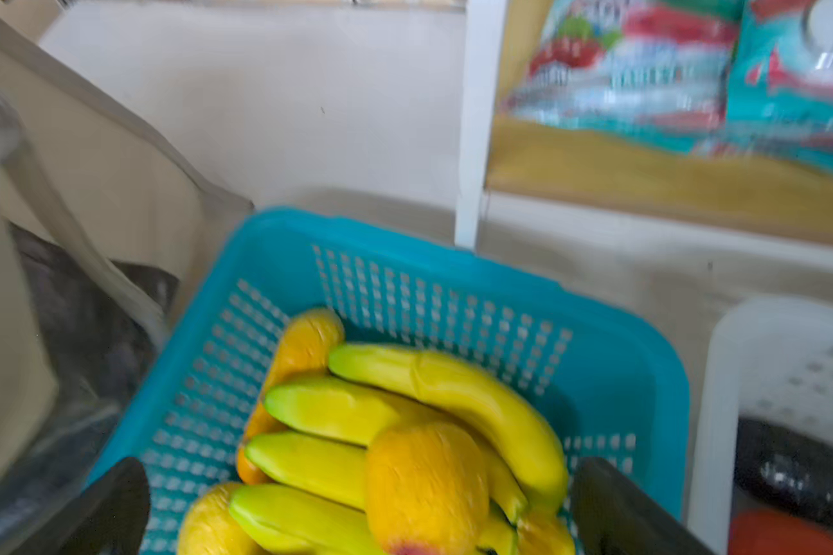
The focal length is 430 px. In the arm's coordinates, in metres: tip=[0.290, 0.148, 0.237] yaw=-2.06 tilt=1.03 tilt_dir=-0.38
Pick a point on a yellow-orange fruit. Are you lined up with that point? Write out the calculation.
Yellow-orange fruit: pixel (424, 488)
Where the gripper would land if it went straight down: (405, 502)
Gap right in the picture ≈ 0.010 m
Gap up in the picture ≈ 0.005 m
Picture right, in the arm's axes = (cos(yaw), sin(yaw)) = (cos(-2.06), sin(-2.06)) = (-0.470, -0.883)
Picture up, in the arm's axes = (-sin(yaw), cos(yaw)) = (0.883, -0.470)
Move = gap right × picture right + gap up × picture up = 0.010 × (-0.470, -0.883) + 0.005 × (0.883, -0.470) = (0.000, -0.011) m
Target = tip + move = (0.290, 0.148) + (0.000, -0.011) = (0.290, 0.137) m
Length of the move = √(0.000² + (-0.011)²) = 0.011 m
Lined up (within 0.02 m)? 0.011 < 0.02, so yes
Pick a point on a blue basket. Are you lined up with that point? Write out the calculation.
Blue basket: pixel (396, 261)
Where the gripper would land if it went straight down: (405, 502)
Gap right in the picture ≈ 0.002 m
Gap up in the picture ≈ 0.118 m
Picture right, in the arm's axes = (cos(yaw), sin(yaw)) = (cos(-2.06), sin(-2.06)) = (-0.470, -0.883)
Picture up, in the arm's axes = (-sin(yaw), cos(yaw)) = (0.883, -0.470)
Move = gap right × picture right + gap up × picture up = 0.002 × (-0.470, -0.883) + 0.118 × (0.883, -0.470) = (0.103, -0.057) m
Target = tip + move = (0.290, 0.148) + (0.103, -0.057) = (0.393, 0.091) m
Length of the move = √(0.103² + (-0.057)²) = 0.118 m
Lined up (within 0.02 m)? 0.118 ≥ 0.02, so no
